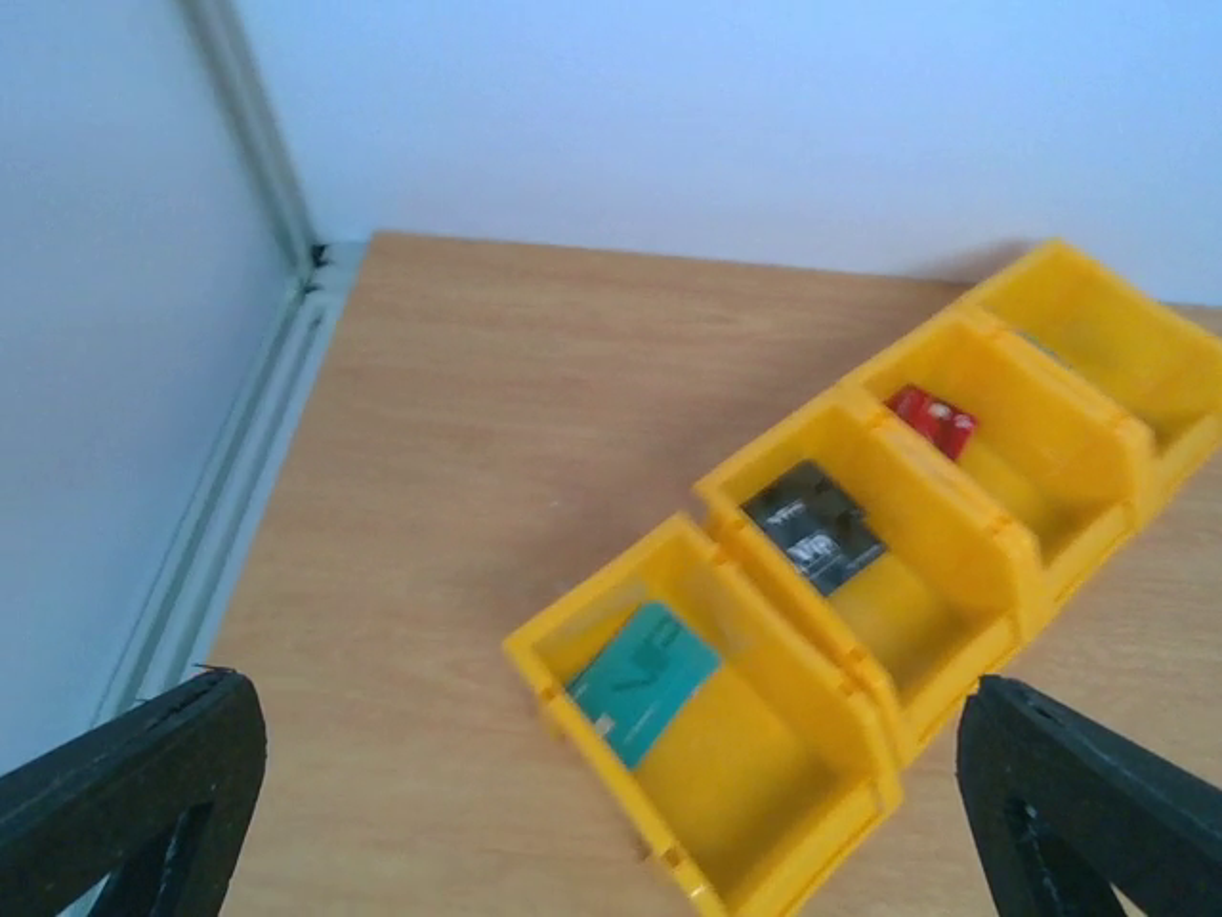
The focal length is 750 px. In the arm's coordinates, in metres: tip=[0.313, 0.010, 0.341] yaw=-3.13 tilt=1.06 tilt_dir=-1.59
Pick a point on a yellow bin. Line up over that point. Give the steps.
Yellow bin: at (770, 778)
Going straight down, the gripper lands at: (568, 905)
Offset right in the picture ≈ 0.106 m
Offset up in the picture ≈ 0.061 m
Picture right, in the arm's axes = (cos(yaw), sin(yaw)) = (cos(-3.13), sin(-3.13)) = (-1.000, -0.012)
Picture up, in the arm's axes = (-sin(yaw), cos(yaw)) = (0.012, -1.000)
Move = offset right × picture right + offset up × picture up = 0.106 × (-1.000, -0.012) + 0.061 × (0.012, -1.000) = (-0.105, -0.062) m
Goal = tip + move = (0.313, 0.010) + (-0.105, -0.062) = (0.208, -0.052) m
Length of the move = √((-0.105)² + (-0.062)²) = 0.122 m
Lined up to begin with (within 0.02 m)? 0.122 ≥ 0.02, so no
